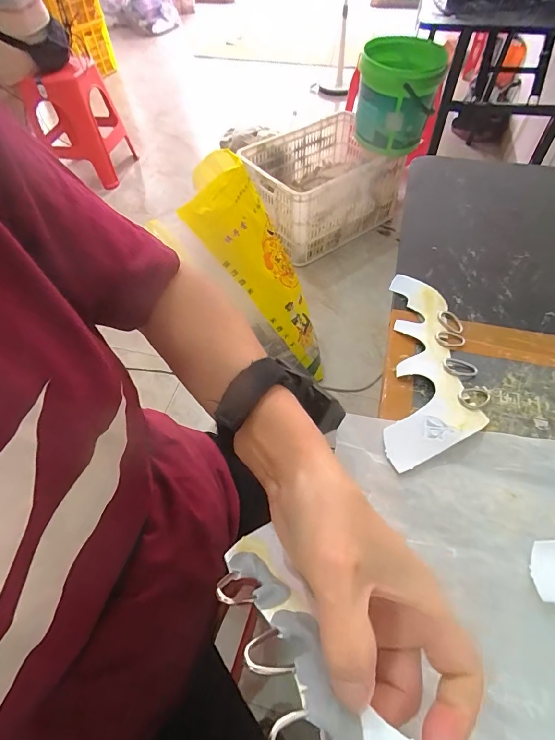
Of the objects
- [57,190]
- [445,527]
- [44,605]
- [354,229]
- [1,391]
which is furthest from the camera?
[354,229]

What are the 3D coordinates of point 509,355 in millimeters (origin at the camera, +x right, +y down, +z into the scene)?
(227, -14, 364)

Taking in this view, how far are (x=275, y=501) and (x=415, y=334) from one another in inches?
9.53

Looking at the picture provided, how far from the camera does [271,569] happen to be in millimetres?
211

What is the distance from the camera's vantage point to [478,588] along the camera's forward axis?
25.4 centimetres

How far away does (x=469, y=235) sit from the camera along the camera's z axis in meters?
0.48

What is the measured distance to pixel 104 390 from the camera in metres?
0.22

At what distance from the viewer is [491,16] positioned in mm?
936

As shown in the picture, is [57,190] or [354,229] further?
[354,229]

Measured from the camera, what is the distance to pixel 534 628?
0.24 meters

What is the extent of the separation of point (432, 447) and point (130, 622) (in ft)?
0.88

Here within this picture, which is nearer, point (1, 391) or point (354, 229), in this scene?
point (1, 391)

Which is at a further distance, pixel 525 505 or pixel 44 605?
pixel 525 505

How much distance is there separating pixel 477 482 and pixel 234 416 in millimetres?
202

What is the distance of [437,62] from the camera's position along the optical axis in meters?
1.21

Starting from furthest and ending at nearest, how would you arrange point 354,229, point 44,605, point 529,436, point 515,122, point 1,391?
point 515,122 → point 354,229 → point 529,436 → point 44,605 → point 1,391

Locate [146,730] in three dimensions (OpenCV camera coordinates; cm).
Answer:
(-11.6, 32.1, 33.2)

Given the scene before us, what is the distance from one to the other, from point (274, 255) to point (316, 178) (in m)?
1.02

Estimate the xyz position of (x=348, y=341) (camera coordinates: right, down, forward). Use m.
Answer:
(0.252, -0.102, 1.328)

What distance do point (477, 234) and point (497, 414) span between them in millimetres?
272

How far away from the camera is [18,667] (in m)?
0.18

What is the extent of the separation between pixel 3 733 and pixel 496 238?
60.4 cm

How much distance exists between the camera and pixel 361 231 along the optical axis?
1654 millimetres
